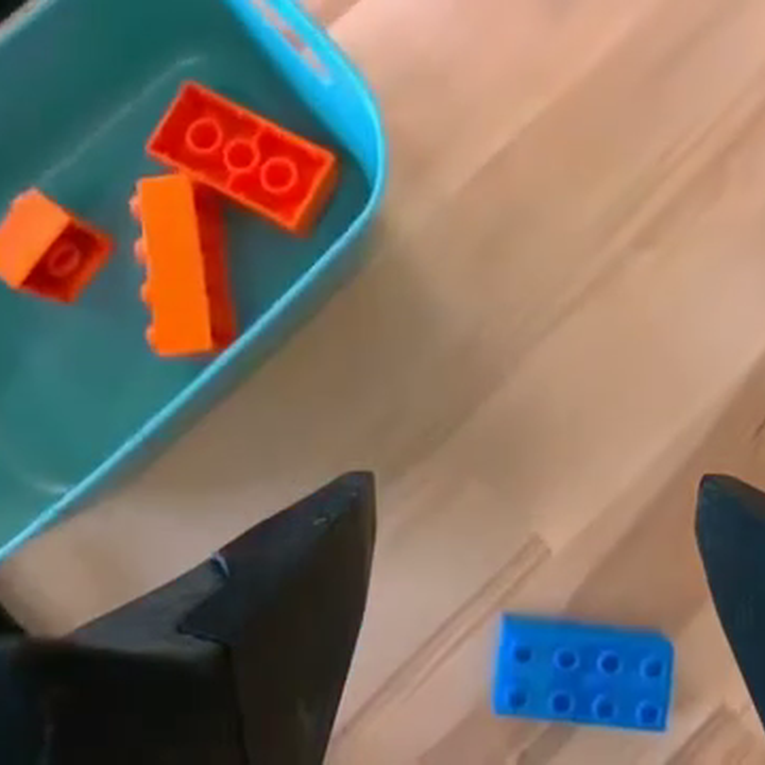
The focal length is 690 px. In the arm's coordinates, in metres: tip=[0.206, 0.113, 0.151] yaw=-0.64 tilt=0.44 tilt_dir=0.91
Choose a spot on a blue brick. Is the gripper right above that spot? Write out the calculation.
Blue brick: at (583, 672)
Where the gripper would land: (511, 472)
Offset right in the picture ≈ 0.027 m
Offset up in the picture ≈ -0.076 m
Picture right, in the arm's axes = (cos(yaw), sin(yaw)) = (cos(-0.64), sin(-0.64)) = (0.802, -0.597)
Picture up, in the arm's axes = (-sin(yaw), cos(yaw)) = (0.597, 0.802)
Move = offset right × picture right + offset up × picture up = 0.027 × (0.802, -0.597) + (-0.076) × (0.597, 0.802) = (-0.024, -0.077) m
Target = tip + move = (0.206, 0.113) + (-0.024, -0.077) = (0.182, 0.036) m
Length of the move = √((-0.024)² + (-0.077)²) = 0.081 m
Lined up (within 0.02 m)? 0.081 ≥ 0.02, so no
